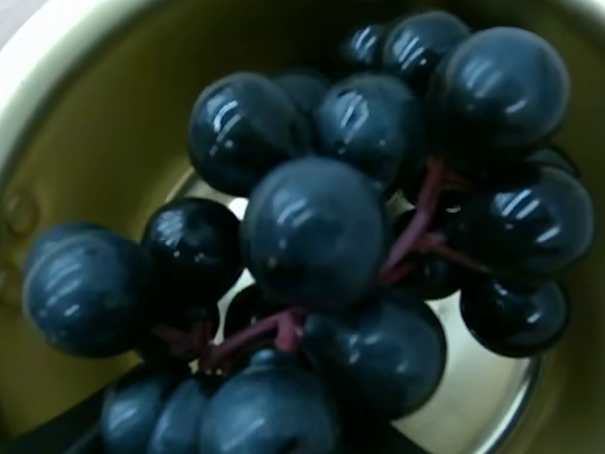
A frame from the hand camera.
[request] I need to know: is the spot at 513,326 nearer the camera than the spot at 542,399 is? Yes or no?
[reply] yes
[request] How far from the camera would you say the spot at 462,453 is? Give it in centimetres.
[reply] approximately 15.0 cm
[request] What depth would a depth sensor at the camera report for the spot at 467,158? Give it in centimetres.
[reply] approximately 8.4 cm
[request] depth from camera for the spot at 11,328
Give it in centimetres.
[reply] approximately 10.0 cm
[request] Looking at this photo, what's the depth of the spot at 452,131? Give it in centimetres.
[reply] approximately 8.2 cm
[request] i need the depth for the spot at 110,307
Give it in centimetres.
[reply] approximately 7.7 cm
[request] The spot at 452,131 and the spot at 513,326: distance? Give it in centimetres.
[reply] approximately 3.7 cm
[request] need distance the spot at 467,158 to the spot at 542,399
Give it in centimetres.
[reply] approximately 9.6 cm
